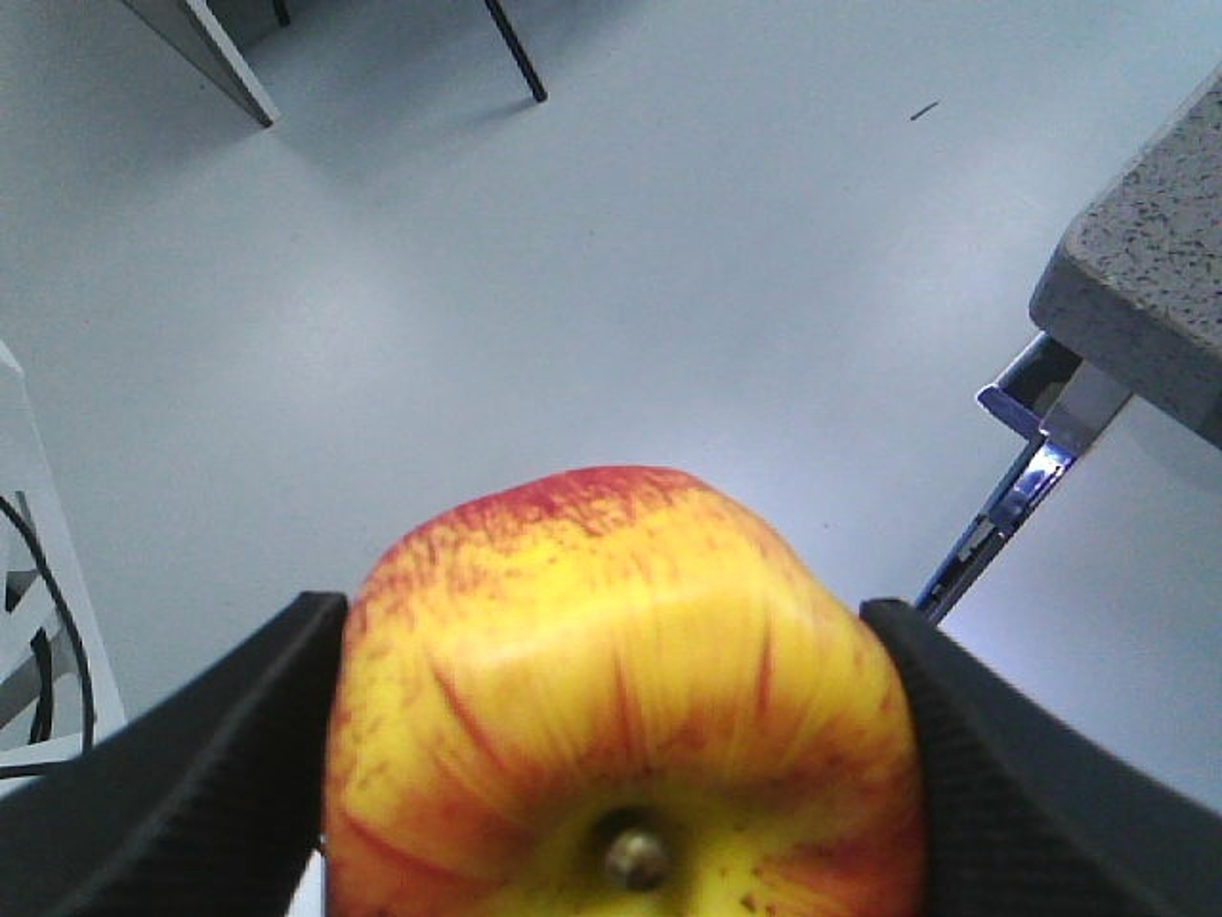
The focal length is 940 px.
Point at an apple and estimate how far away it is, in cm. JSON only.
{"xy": [608, 705], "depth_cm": 8.4}
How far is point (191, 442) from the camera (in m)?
1.30
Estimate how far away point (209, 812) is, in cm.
7.7
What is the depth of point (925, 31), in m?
1.40
